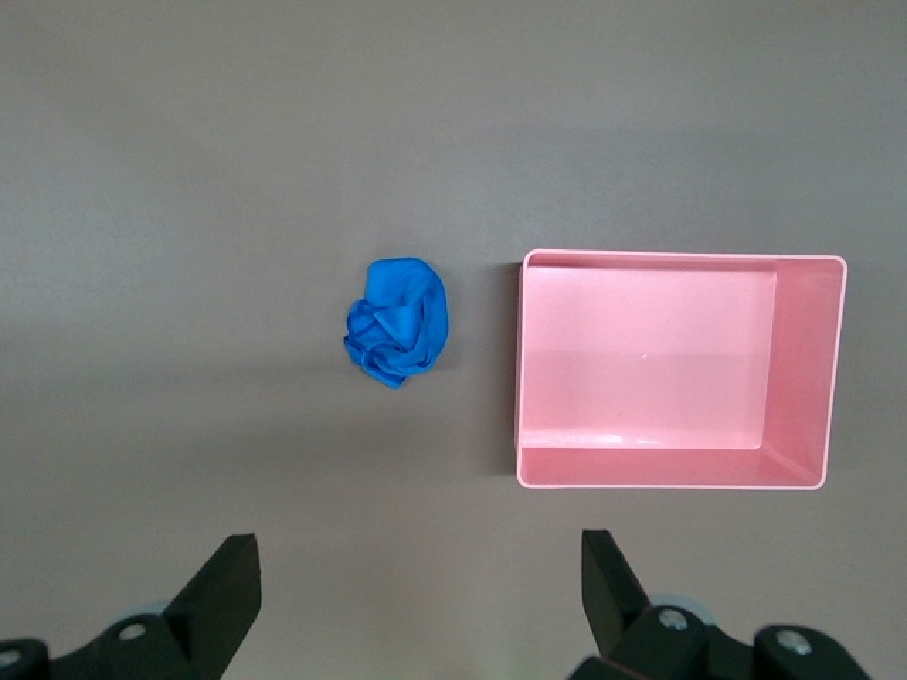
1. How broad is the blue material at [394, 339]? A rough figure will do. Spell it out.
Four inches
2. The blue material at [394, 339] is how far from the camera? A rough figure will do. Spell it out.
Twenty-four inches
